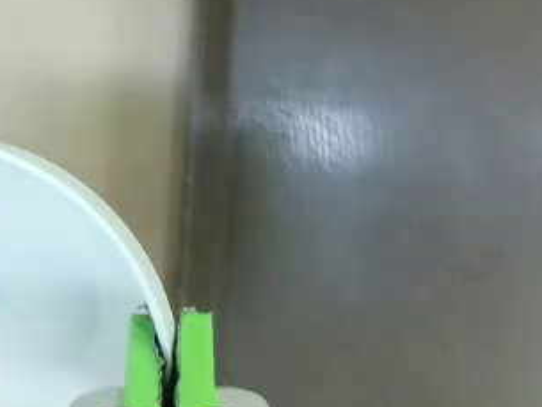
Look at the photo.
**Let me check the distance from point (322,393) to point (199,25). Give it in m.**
0.203 m.

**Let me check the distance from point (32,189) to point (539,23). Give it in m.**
0.269 m.

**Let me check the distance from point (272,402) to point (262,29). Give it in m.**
0.195 m.

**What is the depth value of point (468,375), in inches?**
13.9 in.

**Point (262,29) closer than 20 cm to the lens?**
No.

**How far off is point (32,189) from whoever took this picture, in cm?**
15.9 cm.

